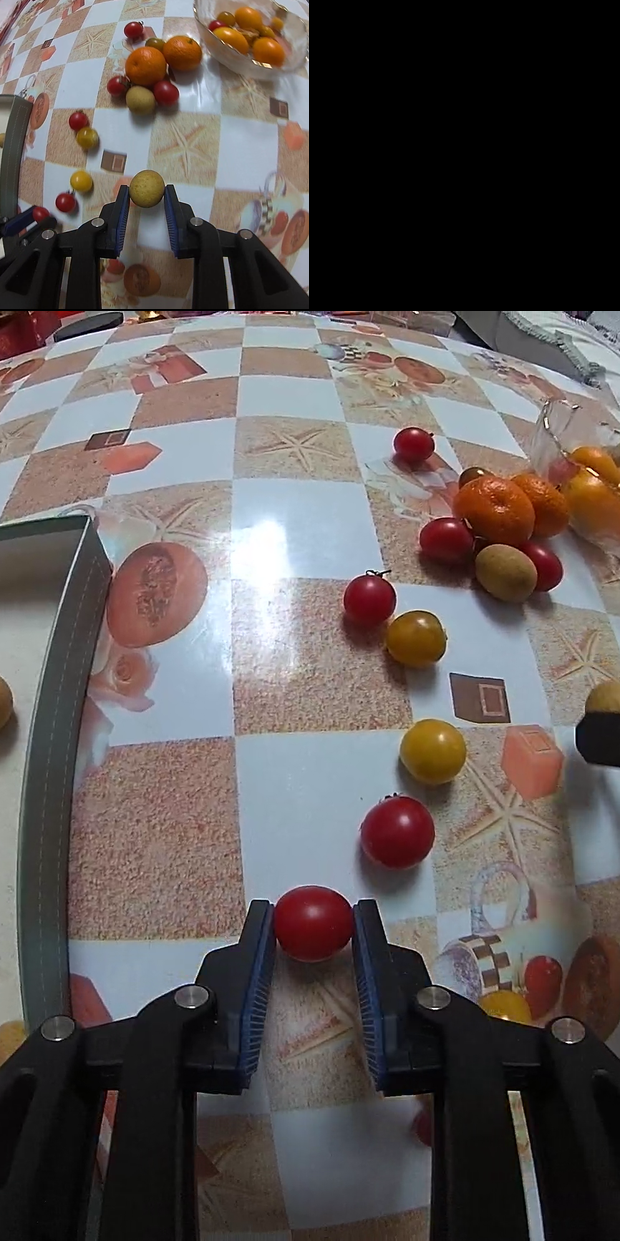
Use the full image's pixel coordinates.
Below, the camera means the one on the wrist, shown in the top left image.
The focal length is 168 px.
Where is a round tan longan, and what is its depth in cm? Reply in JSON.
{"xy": [147, 191], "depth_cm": 10.8}
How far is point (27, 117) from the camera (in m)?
0.190
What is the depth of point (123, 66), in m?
0.166
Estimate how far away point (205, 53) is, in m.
0.147
